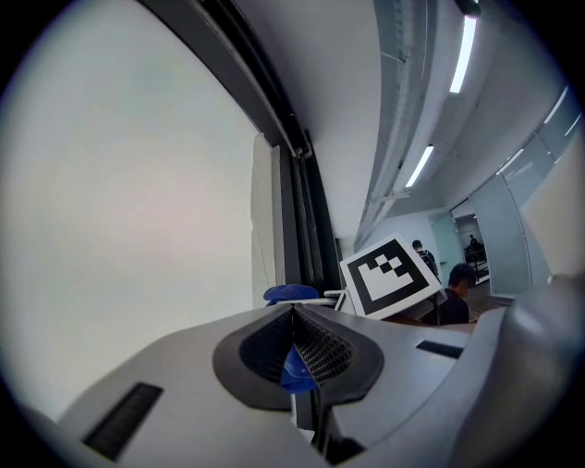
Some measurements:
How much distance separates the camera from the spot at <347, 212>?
1085 mm

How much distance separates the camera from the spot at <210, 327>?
62 mm

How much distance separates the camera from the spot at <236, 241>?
201 mm

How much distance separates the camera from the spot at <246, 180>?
242 mm

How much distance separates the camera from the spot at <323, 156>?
524 mm

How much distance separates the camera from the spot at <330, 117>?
358 mm

